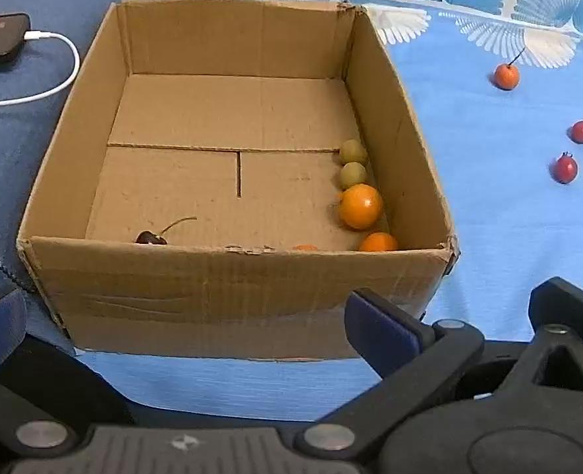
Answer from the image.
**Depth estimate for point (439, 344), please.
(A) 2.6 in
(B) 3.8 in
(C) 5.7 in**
(B) 3.8 in

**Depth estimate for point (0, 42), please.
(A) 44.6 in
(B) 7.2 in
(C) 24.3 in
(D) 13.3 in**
(D) 13.3 in

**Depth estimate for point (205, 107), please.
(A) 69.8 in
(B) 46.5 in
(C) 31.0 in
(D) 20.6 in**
(D) 20.6 in

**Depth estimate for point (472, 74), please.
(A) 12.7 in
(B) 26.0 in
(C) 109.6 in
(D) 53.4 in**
(B) 26.0 in

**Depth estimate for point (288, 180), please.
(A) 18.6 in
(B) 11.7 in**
(A) 18.6 in

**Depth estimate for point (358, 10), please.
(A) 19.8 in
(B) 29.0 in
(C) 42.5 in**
(A) 19.8 in

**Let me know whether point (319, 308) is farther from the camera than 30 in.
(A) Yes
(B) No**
(B) No

